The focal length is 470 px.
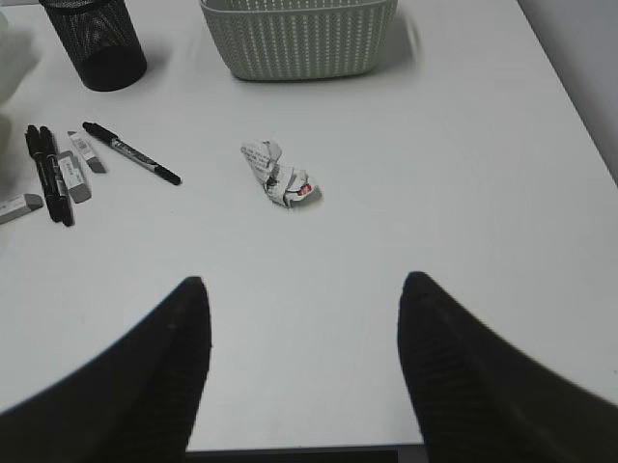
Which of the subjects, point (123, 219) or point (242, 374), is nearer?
point (242, 374)

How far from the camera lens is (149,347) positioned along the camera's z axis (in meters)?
0.085

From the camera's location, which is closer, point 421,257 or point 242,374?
point 242,374

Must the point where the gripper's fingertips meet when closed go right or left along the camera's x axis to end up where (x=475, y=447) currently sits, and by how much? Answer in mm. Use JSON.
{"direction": "right", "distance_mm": 27}

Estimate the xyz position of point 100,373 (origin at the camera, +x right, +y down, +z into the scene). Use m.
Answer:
(-0.034, 0.026, 0.077)

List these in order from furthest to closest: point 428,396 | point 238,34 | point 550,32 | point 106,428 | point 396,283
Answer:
point 550,32 > point 238,34 > point 396,283 > point 428,396 > point 106,428

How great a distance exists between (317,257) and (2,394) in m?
0.244

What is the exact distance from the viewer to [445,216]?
15.78 inches

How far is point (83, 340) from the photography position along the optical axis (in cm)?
35.3

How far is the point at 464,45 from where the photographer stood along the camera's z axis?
54.5 cm

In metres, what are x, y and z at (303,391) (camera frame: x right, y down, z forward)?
(-0.005, 0.120, 0.321)

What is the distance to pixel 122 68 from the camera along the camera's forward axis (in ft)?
1.710

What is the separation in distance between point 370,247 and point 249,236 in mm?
102

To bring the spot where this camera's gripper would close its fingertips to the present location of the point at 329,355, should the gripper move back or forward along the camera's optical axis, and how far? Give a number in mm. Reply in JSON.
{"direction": "forward", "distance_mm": 213}

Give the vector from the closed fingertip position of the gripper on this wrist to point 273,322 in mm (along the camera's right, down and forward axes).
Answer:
(-27, 55, 231)

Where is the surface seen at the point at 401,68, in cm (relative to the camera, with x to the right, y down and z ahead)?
(10.0, -16.1, 52.7)

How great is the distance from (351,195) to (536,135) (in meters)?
0.189

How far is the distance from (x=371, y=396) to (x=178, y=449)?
241 mm

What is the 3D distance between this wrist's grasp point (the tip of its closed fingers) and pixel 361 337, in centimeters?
23.2

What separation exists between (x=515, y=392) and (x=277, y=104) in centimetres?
45.9

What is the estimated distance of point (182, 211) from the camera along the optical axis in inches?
16.58

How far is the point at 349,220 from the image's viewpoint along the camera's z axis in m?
0.405

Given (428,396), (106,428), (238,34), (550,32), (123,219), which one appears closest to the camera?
(106,428)

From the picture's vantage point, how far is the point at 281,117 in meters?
0.491

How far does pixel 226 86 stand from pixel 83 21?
150 millimetres

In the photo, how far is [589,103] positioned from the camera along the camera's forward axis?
1.595ft

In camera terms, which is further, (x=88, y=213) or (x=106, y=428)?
(x=88, y=213)
